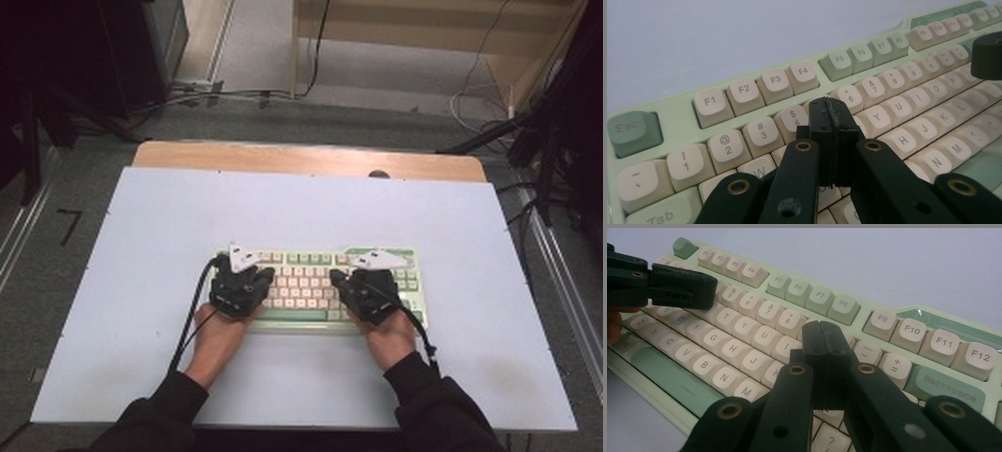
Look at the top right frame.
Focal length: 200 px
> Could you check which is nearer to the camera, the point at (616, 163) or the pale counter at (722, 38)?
point at (616, 163)
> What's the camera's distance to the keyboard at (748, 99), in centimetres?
11.2
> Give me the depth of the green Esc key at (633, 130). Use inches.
3.7
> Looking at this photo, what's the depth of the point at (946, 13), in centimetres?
20.1
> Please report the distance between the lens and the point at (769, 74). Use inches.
4.7
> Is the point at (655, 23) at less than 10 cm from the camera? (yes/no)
no
